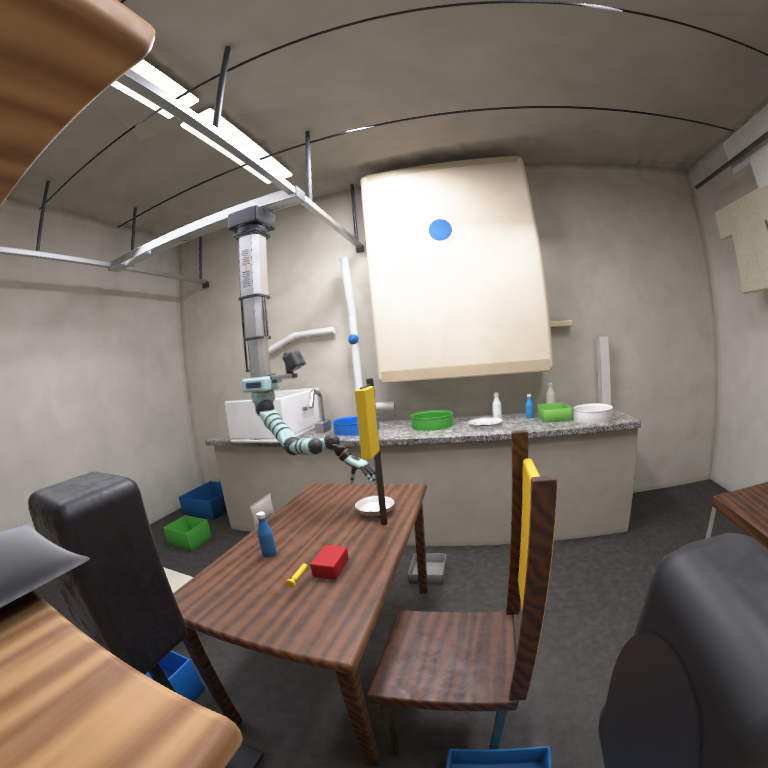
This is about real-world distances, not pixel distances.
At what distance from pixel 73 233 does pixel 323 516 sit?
3237 mm

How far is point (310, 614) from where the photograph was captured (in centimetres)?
88.8

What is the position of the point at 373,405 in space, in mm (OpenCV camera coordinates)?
(-40, 82, 1381)

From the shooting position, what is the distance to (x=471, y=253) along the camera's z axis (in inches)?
98.73

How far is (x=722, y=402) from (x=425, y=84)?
357.0 centimetres

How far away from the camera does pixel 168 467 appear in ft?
10.97

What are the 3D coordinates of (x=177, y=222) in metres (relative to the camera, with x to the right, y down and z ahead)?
(-2.139, -1.673, 3.057)

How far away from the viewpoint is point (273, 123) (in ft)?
6.10

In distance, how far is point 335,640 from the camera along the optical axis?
0.78 m

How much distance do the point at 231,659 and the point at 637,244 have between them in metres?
4.18

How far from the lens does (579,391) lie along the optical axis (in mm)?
2766

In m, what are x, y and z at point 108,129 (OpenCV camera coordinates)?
(-1.706, -1.576, 1.366)

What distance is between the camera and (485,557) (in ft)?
7.33

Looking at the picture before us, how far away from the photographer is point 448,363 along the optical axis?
8.648 ft

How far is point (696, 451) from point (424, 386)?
277.7cm

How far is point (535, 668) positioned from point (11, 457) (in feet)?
11.75

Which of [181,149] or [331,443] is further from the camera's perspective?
[181,149]

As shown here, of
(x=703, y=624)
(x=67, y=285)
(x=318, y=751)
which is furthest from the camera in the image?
(x=67, y=285)

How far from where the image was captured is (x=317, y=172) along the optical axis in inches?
104.62

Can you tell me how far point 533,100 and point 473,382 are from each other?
88.73 inches

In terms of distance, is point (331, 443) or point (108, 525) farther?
point (331, 443)

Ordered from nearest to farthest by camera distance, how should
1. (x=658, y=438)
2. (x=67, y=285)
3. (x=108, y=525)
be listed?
(x=108, y=525), (x=67, y=285), (x=658, y=438)

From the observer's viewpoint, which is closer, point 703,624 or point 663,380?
point 703,624
